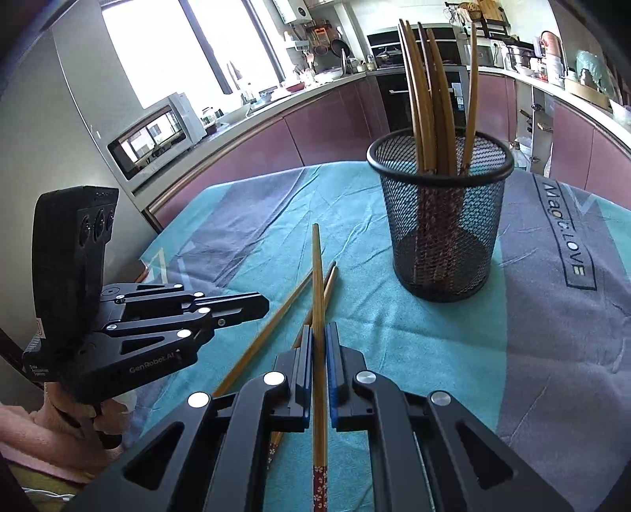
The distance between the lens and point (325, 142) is 127 cm.
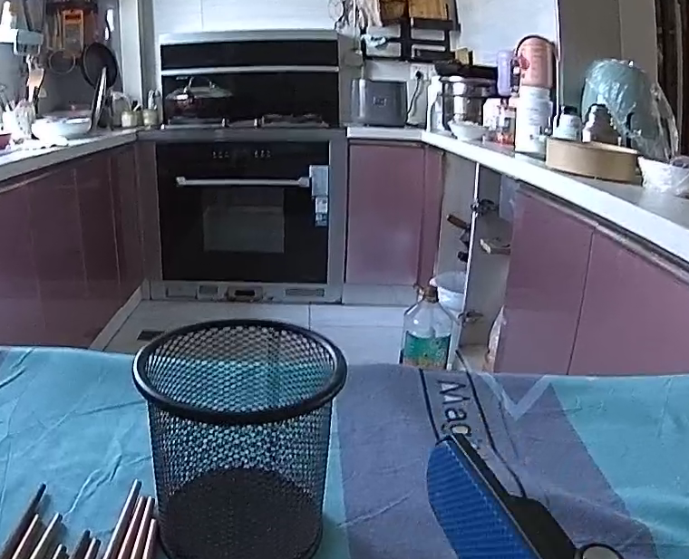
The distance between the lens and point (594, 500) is 29 cm.
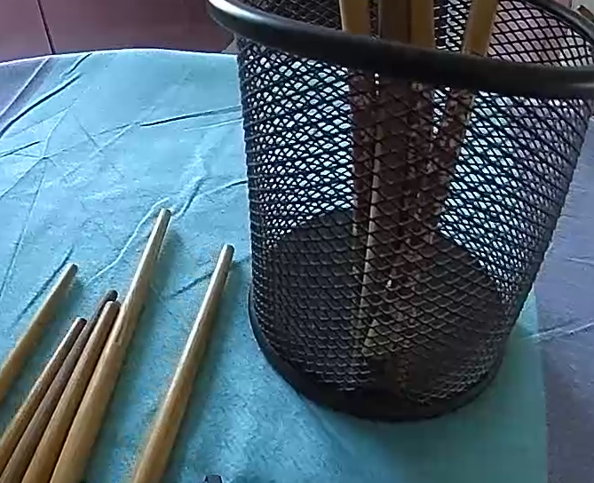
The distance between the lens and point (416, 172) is 10 cm.
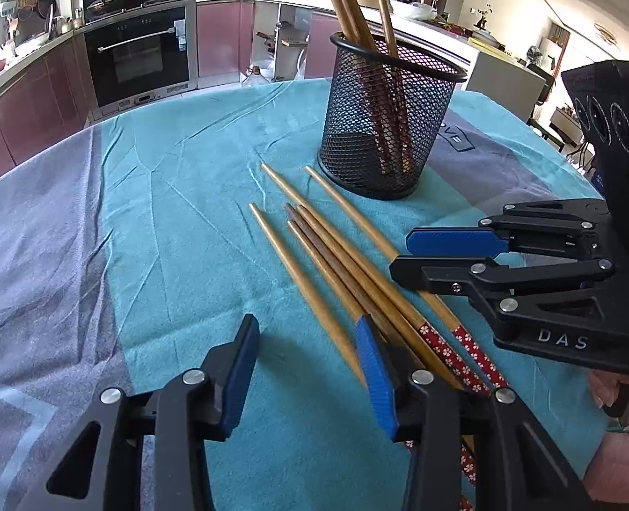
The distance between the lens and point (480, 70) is 54 cm.
